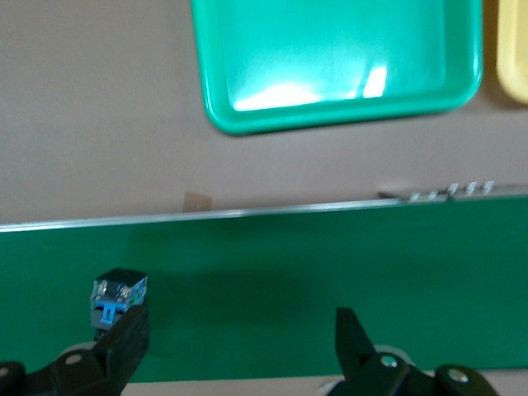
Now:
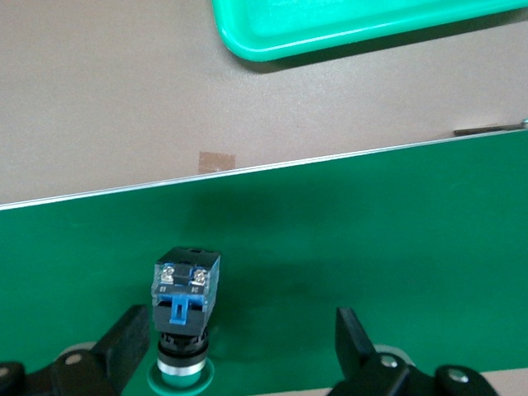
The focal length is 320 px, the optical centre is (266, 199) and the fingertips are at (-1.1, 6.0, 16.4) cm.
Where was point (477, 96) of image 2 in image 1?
[395, 166]
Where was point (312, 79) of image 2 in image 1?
[273, 146]
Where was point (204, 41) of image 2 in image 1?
[196, 111]
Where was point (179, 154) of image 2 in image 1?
[169, 192]
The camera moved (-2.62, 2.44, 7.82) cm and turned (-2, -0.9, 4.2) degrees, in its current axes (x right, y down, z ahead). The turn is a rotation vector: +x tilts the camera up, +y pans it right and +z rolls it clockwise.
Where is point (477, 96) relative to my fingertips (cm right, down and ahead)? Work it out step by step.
In image 1: (395, 166)
Lens distortion: small
Without the rotation = (395, 166) rotated by (2, 0.9, -4.2) degrees = (398, 145)
Shift in x = 398 - 477 = -79 px
Pixels from centre = 398 - 266 = 132 px
Depth = (focal length * move right - pixels from centre * move ahead) / shift = (320 * (-2.62) - 132 * 7.82) / (-79) = (-838.4 - 1032.24) / (-79) = -1870.64 / (-79) = 23.7 cm
Right of the camera: about 15.8 cm
Down from the camera: about -7.8 cm
From the fingertips = (right, down, depth) - fingertips = (15.8, -7.8, 23.7) - (-1.1, 6.0, 16.4) = (16.9, -13.8, 7.3) cm
Would the fingertips close on that exact spot? no
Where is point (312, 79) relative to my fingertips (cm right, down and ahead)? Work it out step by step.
In image 1: (273, 146)
Lens distortion: small
Without the rotation = (273, 146) rotated by (2, 0.9, -4.2) degrees = (274, 134)
Shift in y = 134 - 79 = 55 px
Pixels from centre = 134 - 199 = -65 px
Depth = (focal length * move down - pixels from centre * move ahead) / shift = (320 * 2.44 - (-65) * 7.82) / 55 = (780.8 - (-508.3)) / 55 = 1289.1 / 55 = 23.4 cm
Right of the camera = (x - centre x) * depth / focal length = (312 - 266) * 23.4 / 320 = 3.4 cm
Down from the camera = (y - centre y) * depth / focal length = (79 - 199) * 23.4 / 320 = -8.8 cm
From the fingertips = (right, down, depth) - fingertips = (3.4, -8.8, 23.4) - (-1.1, 6.0, 16.4) = (4.5, -14.8, 7.0) cm
Would the fingertips close on that exact spot? no
